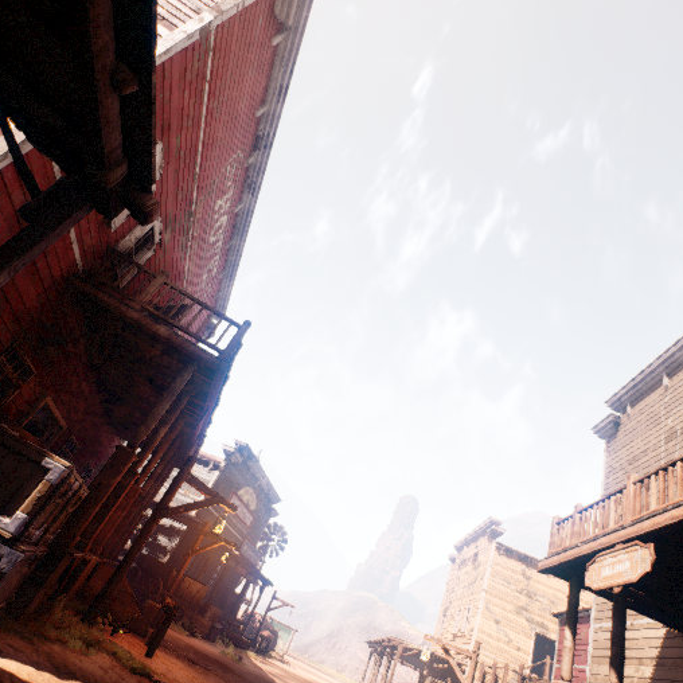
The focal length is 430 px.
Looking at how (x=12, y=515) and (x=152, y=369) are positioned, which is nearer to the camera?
(x=12, y=515)

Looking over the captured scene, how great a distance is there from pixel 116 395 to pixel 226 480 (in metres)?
12.6

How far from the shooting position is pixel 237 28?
8.94m

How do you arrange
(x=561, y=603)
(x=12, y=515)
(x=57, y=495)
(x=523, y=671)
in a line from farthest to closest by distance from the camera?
(x=561, y=603) → (x=523, y=671) → (x=57, y=495) → (x=12, y=515)

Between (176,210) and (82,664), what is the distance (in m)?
9.25

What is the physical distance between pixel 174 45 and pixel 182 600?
16.7m

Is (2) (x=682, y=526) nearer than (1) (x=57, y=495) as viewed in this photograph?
No

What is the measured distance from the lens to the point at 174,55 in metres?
7.40

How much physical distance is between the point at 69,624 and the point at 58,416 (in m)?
5.41

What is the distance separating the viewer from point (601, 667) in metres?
11.1

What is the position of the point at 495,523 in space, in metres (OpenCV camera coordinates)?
(10.28, 12.32, 28.15)

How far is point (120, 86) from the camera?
2905 millimetres

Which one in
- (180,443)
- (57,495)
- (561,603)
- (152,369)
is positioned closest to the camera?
(57,495)

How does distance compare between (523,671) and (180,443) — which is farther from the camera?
(523,671)

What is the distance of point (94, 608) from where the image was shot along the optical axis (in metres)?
7.03

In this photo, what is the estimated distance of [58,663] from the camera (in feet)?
15.0

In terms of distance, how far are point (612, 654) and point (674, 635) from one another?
406cm

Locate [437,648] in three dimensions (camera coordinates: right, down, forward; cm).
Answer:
(688, 2220, 2944)

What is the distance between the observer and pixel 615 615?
23.6 feet

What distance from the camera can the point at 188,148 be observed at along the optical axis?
9662mm

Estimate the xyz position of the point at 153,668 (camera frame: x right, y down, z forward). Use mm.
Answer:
(-3092, 5394, 6610)

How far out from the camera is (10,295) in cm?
662

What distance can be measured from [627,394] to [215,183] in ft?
50.5
